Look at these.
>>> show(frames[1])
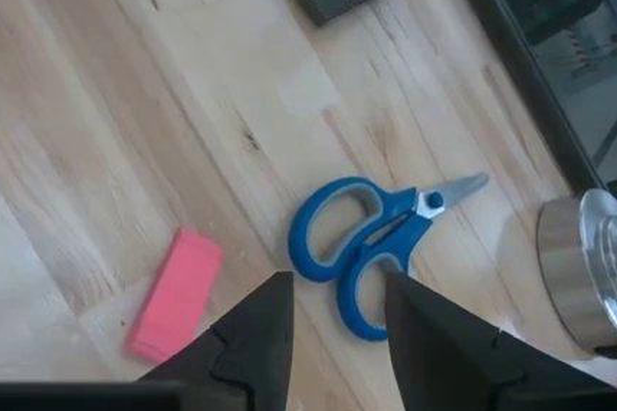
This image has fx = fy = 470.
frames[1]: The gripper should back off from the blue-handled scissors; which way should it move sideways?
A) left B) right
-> A) left
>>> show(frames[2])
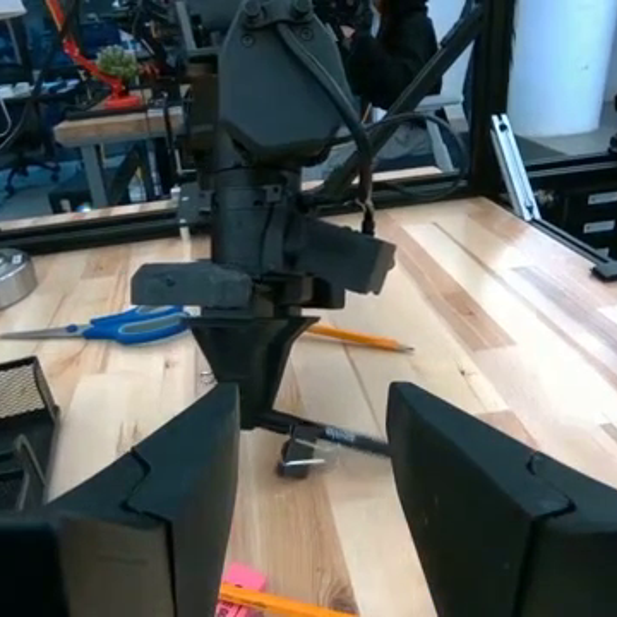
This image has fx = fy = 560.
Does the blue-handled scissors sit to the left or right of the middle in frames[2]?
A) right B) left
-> B) left
